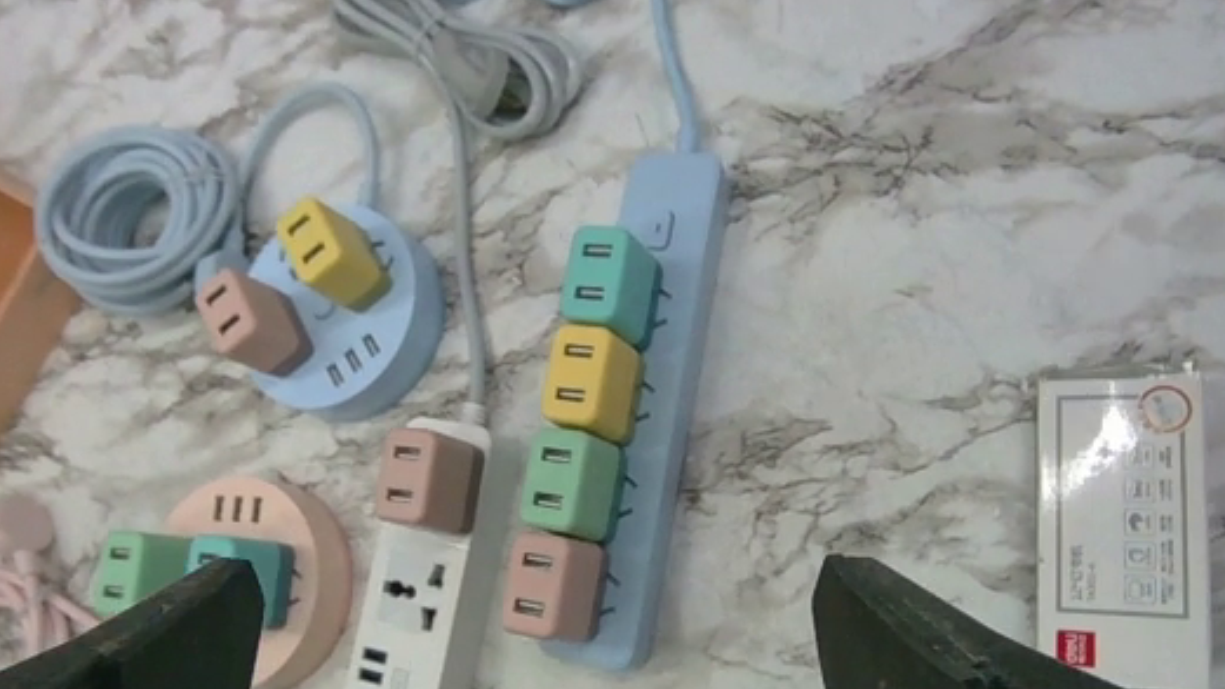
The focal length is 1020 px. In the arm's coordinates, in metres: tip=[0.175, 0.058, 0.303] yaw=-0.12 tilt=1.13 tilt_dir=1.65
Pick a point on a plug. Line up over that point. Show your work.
Plug: pixel (429, 476)
Spot straight below the gripper: (835, 640)
Error right in the picture ≈ -0.150 m
Error up in the picture ≈ 0.067 m
Picture right, in the arm's axes = (cos(yaw), sin(yaw)) = (cos(-0.12), sin(-0.12)) = (0.993, -0.120)
Picture up, in the arm's axes = (-sin(yaw), cos(yaw)) = (0.120, 0.993)
Move = error right × picture right + error up × picture up = -0.150 × (0.993, -0.120) + 0.067 × (0.120, 0.993) = (-0.141, 0.085) m
Target = tip + move = (0.175, 0.058) + (-0.141, 0.085) = (0.034, 0.143) m
Length of the move = √((-0.141)² + 0.085²) = 0.165 m
Lined up before moving (within 0.02 m)? 0.165 ≥ 0.02, so no
